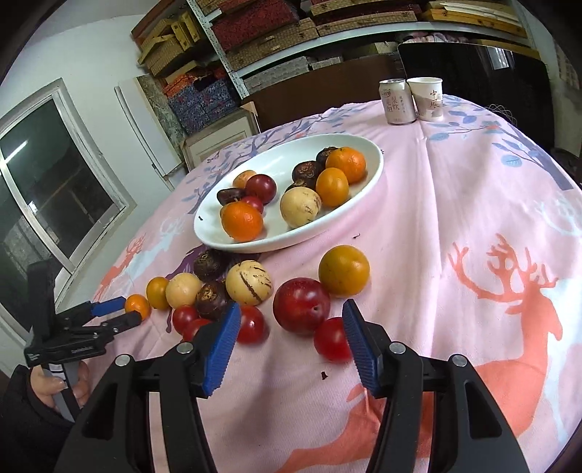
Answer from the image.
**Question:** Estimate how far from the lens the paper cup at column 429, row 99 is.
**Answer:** 29 centimeters from the camera.

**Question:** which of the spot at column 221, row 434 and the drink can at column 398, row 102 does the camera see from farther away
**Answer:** Farther: the drink can at column 398, row 102

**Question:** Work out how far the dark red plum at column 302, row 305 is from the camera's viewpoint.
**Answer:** Somewhere near 14 centimeters.

